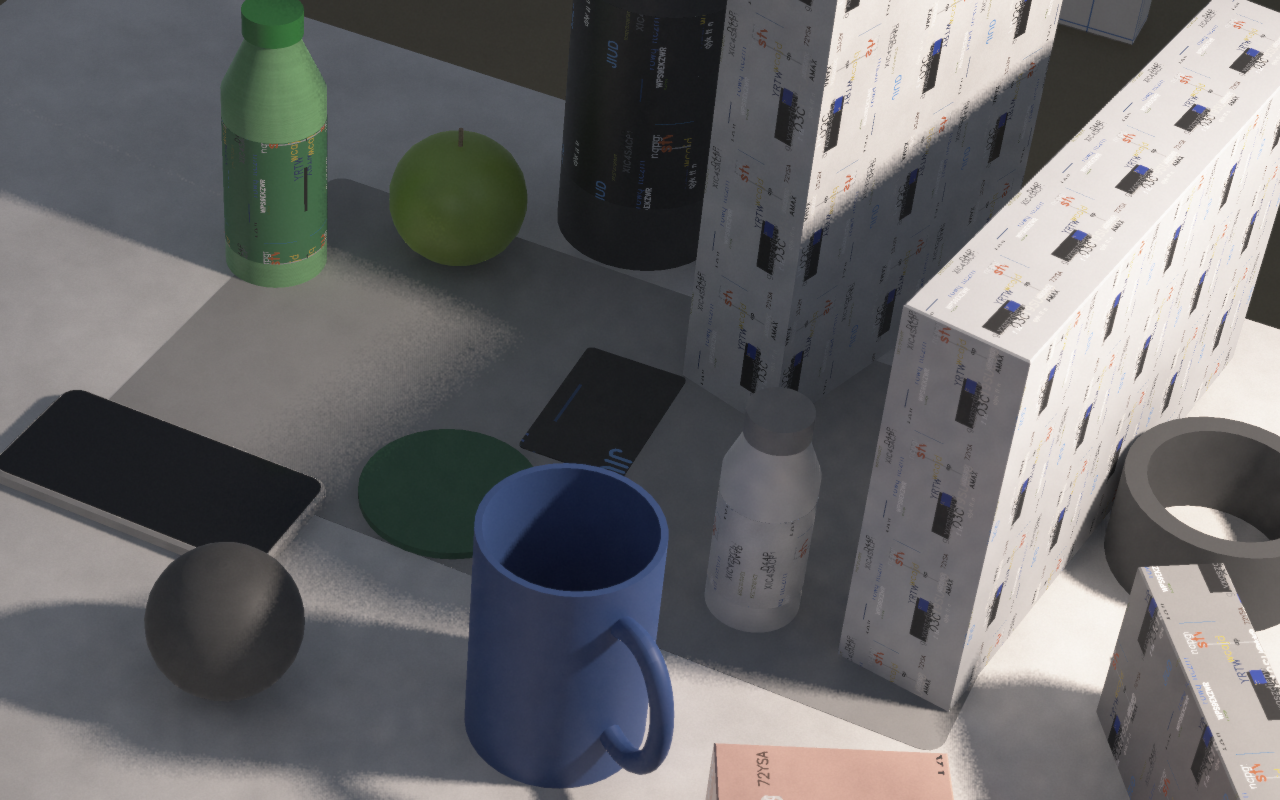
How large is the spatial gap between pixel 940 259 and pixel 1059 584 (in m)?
0.198

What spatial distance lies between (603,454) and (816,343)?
0.117 meters

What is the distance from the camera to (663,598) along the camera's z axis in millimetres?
1134

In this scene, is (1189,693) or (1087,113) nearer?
(1189,693)

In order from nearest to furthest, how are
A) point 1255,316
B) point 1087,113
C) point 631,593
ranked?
point 631,593 < point 1255,316 < point 1087,113

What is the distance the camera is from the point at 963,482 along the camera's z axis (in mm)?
1018

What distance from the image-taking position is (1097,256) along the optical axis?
1.022 meters

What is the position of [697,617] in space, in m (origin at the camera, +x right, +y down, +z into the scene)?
(0.026, 0.098, 1.126)

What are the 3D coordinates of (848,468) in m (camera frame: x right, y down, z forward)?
(0.101, 0.033, 1.212)

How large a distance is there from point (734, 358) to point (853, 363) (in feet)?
0.234

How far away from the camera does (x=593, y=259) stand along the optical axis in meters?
1.323

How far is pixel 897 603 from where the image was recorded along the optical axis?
107.6 cm

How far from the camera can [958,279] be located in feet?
3.289

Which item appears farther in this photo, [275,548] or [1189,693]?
[275,548]

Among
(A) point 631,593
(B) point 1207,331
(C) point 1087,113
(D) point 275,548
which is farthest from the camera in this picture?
(C) point 1087,113

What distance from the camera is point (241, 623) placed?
102.4 cm

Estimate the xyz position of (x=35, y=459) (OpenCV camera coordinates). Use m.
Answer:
(-0.279, 0.027, 1.158)

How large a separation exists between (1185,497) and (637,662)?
33.1 cm

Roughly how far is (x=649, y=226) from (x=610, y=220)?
0.067 ft

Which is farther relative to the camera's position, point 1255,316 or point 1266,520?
point 1255,316

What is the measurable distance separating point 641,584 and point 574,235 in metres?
0.378

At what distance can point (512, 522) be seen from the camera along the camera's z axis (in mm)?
1035

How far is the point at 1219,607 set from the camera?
102.8 cm
